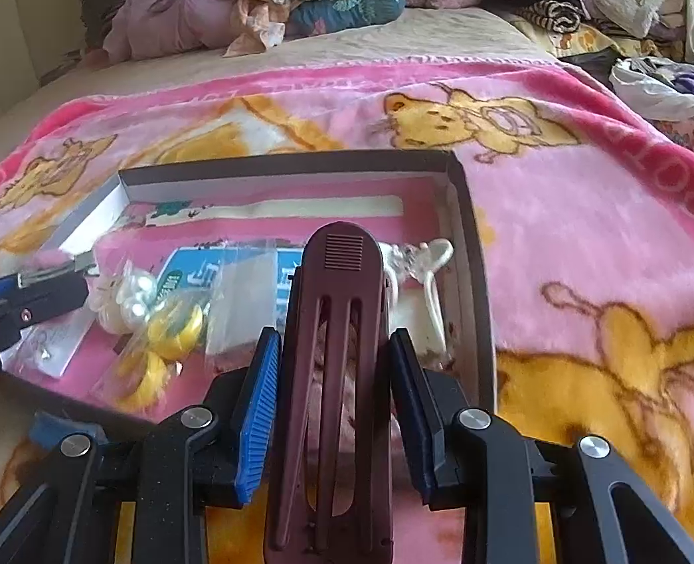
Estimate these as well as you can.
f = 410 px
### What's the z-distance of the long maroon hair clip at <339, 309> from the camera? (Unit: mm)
120 millimeters, roughly.

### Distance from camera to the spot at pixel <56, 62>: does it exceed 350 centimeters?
Nope

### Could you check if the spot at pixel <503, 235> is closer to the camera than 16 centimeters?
Nope

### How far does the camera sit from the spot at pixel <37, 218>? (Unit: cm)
The camera is 35.9 centimeters from the spot at pixel <37, 218>.

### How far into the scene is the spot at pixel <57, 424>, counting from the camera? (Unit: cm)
14.9 centimeters, roughly.

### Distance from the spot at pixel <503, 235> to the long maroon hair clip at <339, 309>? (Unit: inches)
Roughly 7.2 inches.

